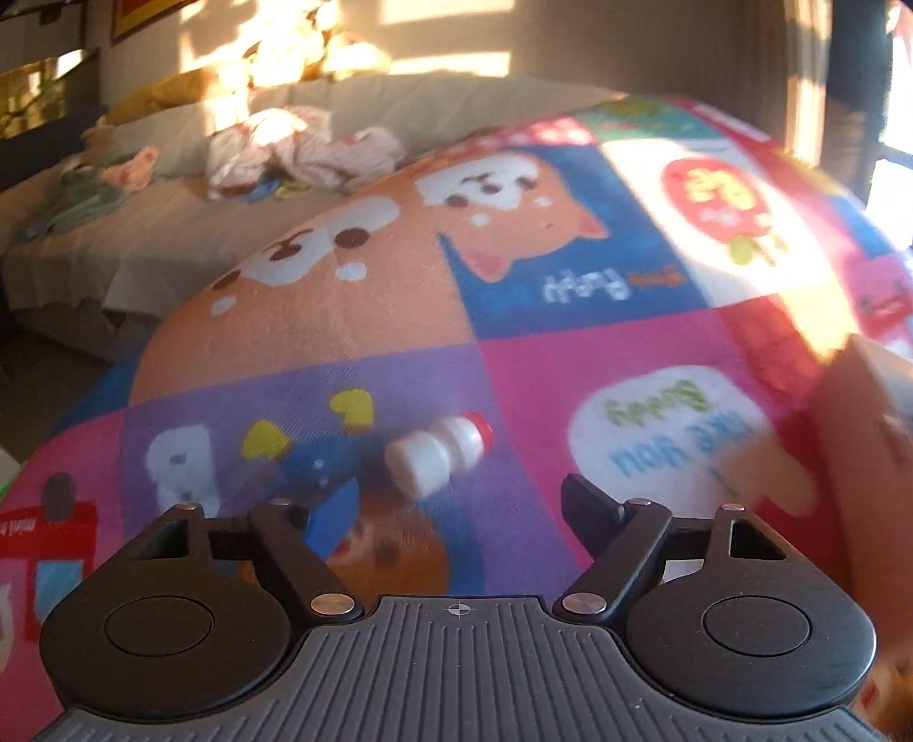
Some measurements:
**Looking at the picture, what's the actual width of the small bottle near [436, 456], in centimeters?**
2.4 centimeters

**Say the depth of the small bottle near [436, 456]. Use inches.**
6.7 inches

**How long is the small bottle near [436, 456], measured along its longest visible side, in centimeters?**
4.1 centimeters

